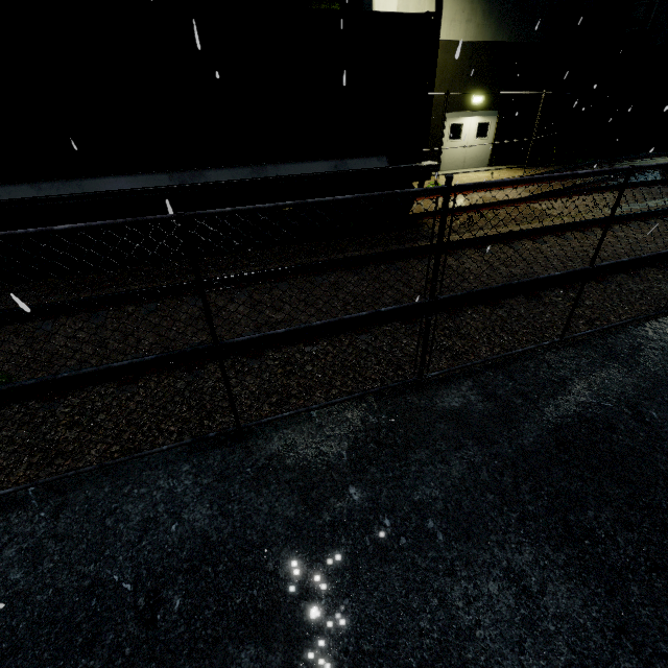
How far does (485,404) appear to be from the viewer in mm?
3615

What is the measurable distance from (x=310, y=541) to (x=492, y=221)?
358 inches

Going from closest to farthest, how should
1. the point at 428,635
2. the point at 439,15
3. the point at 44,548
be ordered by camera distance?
the point at 428,635
the point at 44,548
the point at 439,15

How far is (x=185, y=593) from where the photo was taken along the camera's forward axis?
236 centimetres

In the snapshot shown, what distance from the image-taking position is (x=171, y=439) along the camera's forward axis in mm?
3135

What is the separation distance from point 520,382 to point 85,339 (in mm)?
5721

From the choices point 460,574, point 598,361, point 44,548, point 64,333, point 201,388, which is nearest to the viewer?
point 460,574

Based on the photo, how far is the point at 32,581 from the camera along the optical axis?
252 cm

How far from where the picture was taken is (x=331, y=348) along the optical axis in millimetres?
4273

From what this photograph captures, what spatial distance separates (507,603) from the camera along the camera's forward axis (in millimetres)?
2385

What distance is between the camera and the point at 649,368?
400 centimetres

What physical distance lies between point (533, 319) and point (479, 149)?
624 inches

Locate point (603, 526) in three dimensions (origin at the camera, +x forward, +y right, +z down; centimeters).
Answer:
(275, 222, 159)

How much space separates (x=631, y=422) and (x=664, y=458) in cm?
38

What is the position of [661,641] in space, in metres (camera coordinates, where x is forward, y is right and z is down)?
(2.22, 2.17, 2.04)

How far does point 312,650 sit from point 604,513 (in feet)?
8.44

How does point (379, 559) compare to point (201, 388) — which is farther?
point (201, 388)

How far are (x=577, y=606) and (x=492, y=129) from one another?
19.6m

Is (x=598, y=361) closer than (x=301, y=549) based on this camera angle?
No

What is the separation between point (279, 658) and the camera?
2.14 meters

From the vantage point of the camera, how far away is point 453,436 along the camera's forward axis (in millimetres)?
3271

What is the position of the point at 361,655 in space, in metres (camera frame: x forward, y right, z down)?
(2.16, 0.18, 2.08)

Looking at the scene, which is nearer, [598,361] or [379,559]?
[379,559]
